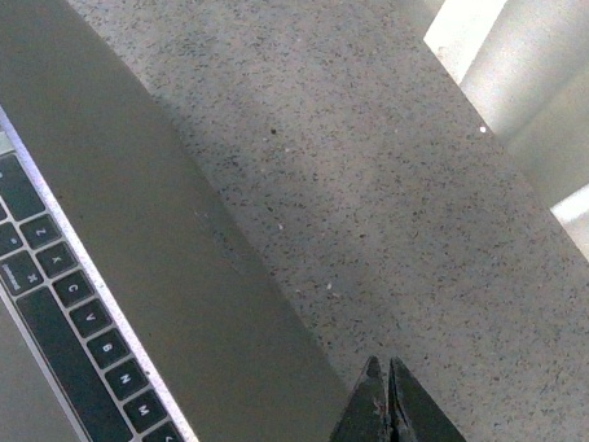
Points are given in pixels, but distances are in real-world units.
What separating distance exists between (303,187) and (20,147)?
0.23 metres

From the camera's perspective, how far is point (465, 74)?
0.40m

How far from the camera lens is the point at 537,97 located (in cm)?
37.7

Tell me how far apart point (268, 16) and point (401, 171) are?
158mm

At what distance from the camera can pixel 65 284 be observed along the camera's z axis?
280mm

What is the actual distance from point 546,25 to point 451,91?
9.2cm

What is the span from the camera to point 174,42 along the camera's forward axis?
14.75 inches

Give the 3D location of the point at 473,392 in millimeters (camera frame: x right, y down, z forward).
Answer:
(111, 106, 307)

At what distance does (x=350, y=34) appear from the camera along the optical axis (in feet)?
1.35

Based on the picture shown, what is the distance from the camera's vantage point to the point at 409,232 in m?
0.35

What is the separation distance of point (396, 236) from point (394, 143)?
7.5cm

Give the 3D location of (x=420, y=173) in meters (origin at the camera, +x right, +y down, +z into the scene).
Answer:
(0.090, -0.034, 0.369)

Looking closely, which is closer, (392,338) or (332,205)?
(392,338)

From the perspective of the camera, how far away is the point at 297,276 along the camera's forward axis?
317 mm

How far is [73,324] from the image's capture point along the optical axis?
0.27 metres

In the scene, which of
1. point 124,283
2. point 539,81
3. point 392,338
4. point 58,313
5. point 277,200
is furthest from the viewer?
point 539,81

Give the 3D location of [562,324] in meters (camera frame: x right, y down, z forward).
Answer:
(0.185, 0.071, 0.340)

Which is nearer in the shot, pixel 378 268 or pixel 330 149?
pixel 378 268

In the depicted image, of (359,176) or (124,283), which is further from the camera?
(359,176)

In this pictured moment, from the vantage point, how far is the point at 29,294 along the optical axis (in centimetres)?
27.5

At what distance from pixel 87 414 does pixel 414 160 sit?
0.26 meters

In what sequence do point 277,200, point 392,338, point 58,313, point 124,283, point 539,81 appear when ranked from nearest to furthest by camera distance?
point 124,283 → point 58,313 → point 392,338 → point 277,200 → point 539,81

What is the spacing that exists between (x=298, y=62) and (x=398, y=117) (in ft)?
0.28
